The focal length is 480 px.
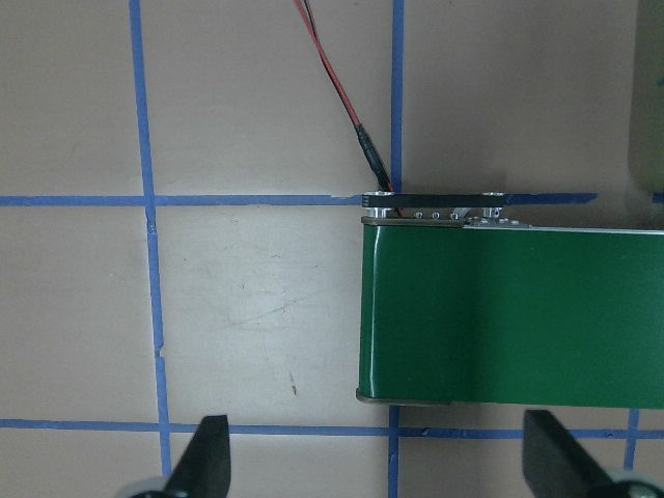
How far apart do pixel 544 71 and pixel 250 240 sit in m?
0.309

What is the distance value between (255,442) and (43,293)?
0.264 meters

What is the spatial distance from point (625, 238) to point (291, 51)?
0.323 metres

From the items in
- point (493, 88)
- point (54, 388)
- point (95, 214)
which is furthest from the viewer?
point (54, 388)

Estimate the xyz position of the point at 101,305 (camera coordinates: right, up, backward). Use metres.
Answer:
(-0.234, -0.055, -0.483)

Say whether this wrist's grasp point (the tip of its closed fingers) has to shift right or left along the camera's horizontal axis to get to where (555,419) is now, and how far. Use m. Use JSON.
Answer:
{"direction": "right", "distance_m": 0.050}

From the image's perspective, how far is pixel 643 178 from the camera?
0.439 meters

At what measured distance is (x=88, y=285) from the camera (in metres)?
0.480

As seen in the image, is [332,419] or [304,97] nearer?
[304,97]

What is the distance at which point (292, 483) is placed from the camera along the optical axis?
50.6cm

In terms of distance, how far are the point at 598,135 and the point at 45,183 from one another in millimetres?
521

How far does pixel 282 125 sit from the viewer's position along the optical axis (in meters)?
0.446

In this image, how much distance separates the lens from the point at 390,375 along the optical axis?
40.4cm

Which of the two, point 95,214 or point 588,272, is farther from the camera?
point 95,214

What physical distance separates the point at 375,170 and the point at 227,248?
0.525 feet

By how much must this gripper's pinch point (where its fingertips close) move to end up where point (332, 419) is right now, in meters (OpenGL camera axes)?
(-0.015, -0.115, -0.332)

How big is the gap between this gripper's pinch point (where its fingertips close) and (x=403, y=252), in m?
0.239

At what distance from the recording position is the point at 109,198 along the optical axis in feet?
1.522

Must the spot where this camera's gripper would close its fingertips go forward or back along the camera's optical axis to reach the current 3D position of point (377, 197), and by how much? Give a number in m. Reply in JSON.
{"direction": "forward", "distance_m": 0.223}

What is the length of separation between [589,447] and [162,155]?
1.676 feet

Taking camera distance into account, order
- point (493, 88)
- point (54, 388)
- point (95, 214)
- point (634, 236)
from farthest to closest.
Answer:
point (54, 388), point (95, 214), point (493, 88), point (634, 236)

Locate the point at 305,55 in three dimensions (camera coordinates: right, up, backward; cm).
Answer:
(-2.6, 17.7, -43.5)

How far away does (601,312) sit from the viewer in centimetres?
39.1

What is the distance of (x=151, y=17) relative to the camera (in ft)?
1.427

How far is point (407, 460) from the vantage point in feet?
1.626

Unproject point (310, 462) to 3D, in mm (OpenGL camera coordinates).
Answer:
(-25, -220, -501)

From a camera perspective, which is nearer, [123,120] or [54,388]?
[123,120]
